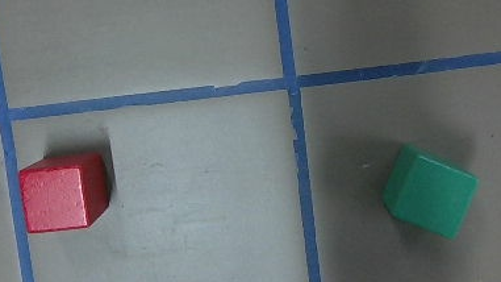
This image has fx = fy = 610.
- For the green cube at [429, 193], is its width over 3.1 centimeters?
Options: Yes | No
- Yes
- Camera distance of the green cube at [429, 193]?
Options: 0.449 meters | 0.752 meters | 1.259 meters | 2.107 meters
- 0.449 meters
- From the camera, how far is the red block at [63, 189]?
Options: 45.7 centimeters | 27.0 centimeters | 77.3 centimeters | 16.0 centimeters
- 45.7 centimeters
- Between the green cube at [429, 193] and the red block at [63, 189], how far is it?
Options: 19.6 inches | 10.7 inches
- 10.7 inches
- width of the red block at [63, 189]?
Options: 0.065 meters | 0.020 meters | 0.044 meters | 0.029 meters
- 0.065 meters
